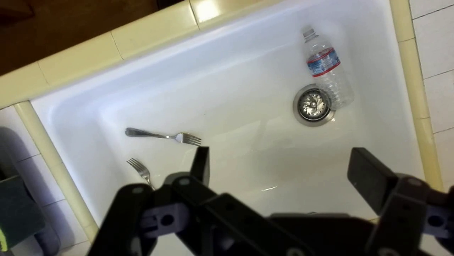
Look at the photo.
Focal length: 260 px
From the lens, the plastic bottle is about 0.591 m away.
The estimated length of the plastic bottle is 0.212 m.
